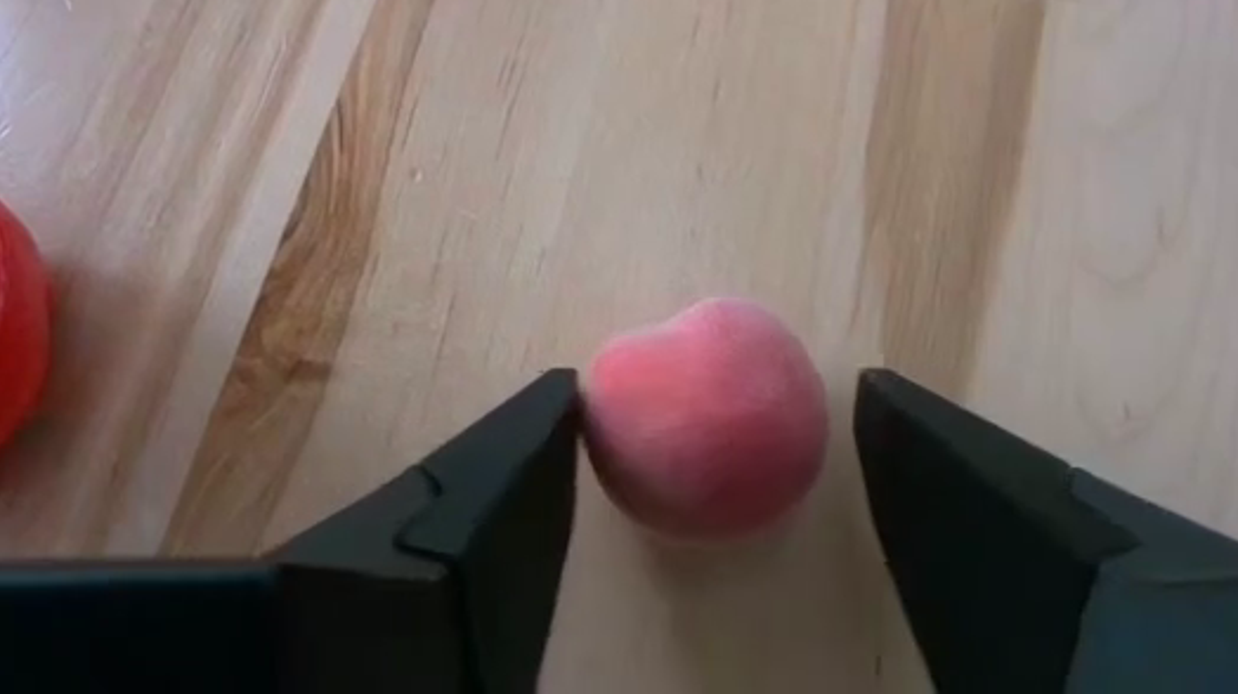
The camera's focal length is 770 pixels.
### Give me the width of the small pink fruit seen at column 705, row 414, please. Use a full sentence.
The breadth of the small pink fruit seen at column 705, row 414 is about 3.4 cm.

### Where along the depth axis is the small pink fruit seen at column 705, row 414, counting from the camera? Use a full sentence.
Judging by eye, the small pink fruit seen at column 705, row 414 is 9.8 cm from the camera.

